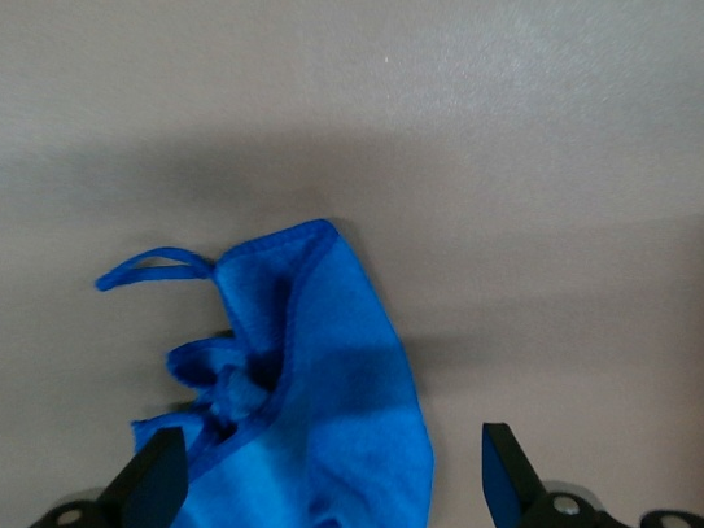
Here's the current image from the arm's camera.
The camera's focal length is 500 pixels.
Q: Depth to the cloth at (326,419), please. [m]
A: 0.211
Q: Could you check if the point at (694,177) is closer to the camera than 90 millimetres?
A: No
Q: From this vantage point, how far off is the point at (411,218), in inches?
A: 8.1
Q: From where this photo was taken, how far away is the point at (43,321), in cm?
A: 22.5
